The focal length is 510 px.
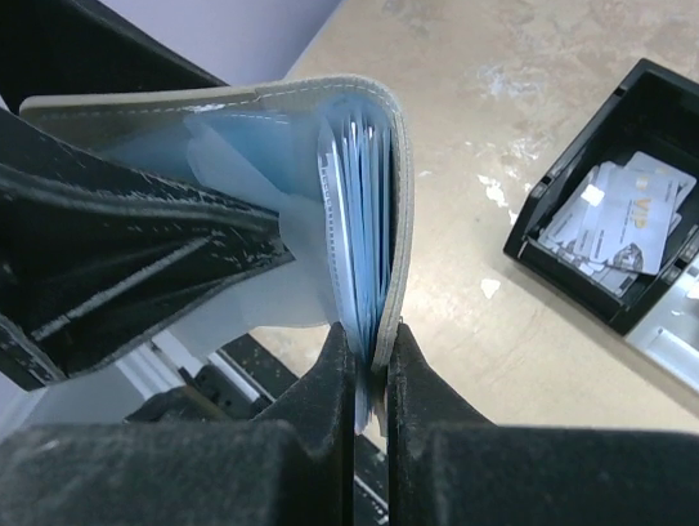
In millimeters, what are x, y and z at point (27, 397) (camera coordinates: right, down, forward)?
(-380, 159, 607)

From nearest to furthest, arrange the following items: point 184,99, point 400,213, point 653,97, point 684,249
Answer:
point 400,213, point 184,99, point 684,249, point 653,97

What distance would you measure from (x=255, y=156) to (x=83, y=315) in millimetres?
61

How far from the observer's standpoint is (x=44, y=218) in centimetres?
11.2

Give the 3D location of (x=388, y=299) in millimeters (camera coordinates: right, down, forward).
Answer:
(8, 8, 110)

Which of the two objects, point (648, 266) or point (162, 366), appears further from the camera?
point (162, 366)

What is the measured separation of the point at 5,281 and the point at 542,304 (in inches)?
16.00

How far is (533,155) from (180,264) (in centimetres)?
41.4

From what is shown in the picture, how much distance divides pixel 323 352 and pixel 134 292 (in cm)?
5.7

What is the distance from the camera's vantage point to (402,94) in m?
0.542

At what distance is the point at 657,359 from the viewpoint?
0.368 metres

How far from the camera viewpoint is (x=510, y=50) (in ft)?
1.681

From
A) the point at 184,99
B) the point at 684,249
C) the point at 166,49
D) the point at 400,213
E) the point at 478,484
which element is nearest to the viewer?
the point at 478,484

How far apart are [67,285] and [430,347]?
37.1 cm

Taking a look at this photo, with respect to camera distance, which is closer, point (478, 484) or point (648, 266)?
point (478, 484)

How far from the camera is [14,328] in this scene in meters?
0.116

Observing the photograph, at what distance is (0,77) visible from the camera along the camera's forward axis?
16.0 centimetres

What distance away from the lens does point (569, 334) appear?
423mm

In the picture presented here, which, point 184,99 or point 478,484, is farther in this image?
point 184,99

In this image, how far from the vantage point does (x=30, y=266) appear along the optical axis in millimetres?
121

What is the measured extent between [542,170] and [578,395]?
8.11 inches

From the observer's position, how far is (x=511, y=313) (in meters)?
0.444

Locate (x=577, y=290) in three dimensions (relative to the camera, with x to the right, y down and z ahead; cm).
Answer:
(18.4, 2.2, 39.8)
